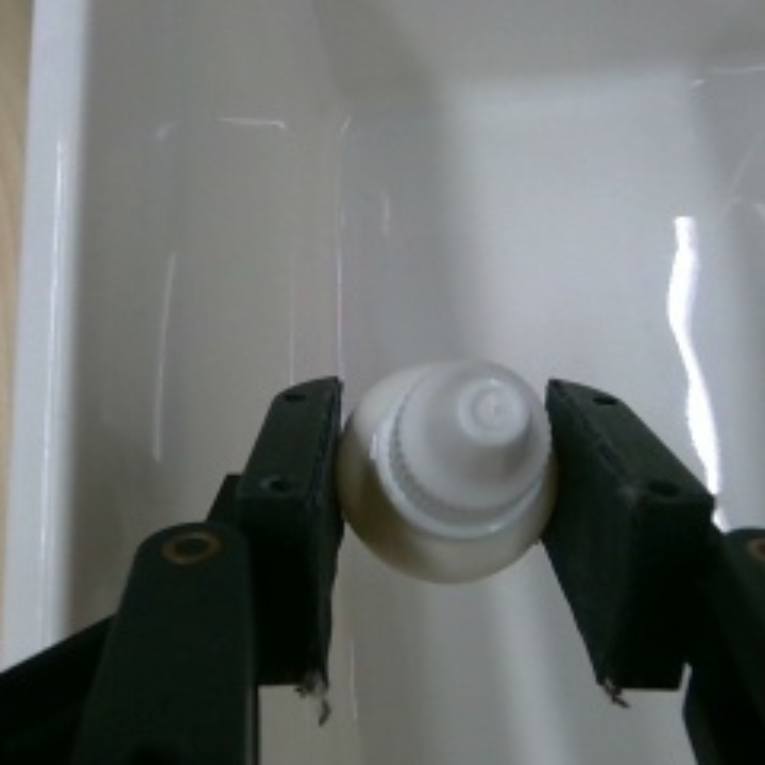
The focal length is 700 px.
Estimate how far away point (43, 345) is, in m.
0.077
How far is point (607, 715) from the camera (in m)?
0.178
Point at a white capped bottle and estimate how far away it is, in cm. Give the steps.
Location: (447, 473)
Edge pixels: (447, 361), (447, 581)
Apparent span = 581 - 361 = 220 px
Physical span ≈ 2.8 cm
Depth = focal length * physical span / apparent span = 700 * 2.8 / 220 = 8.9 cm
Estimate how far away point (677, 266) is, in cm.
19.5
